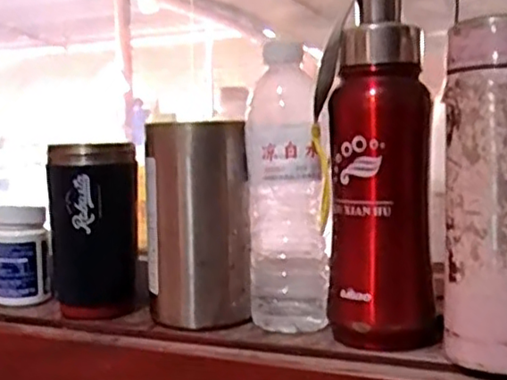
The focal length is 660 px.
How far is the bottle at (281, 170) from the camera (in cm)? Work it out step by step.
Opposite edges: (281, 41), (290, 333)
Actual span ≈ 22.3 cm
Apparent span = sqrt((290 - 281)^2 + (333 - 41)^2) = 292 px
Distance = focal length * actual span / apparent span = 660 * 22.3 / 292 = 50.4 cm
